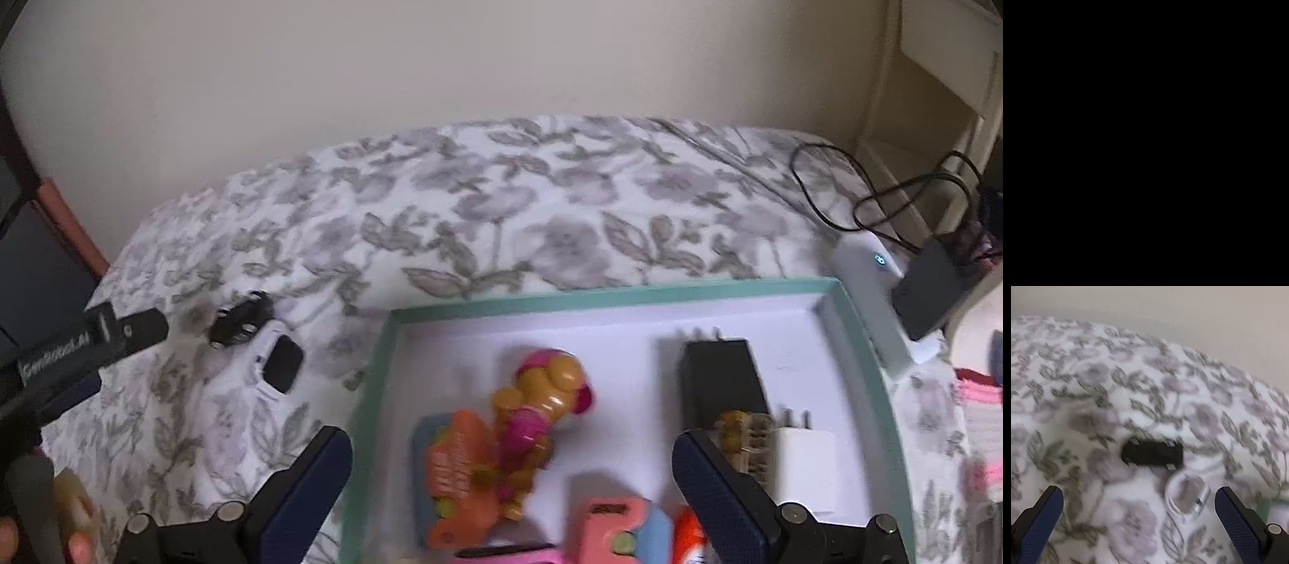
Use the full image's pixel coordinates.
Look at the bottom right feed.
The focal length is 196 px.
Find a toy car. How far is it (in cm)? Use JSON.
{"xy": [1153, 453], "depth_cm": 22.3}
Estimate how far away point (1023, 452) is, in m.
0.236
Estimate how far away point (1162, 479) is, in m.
0.230
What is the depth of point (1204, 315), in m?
0.342
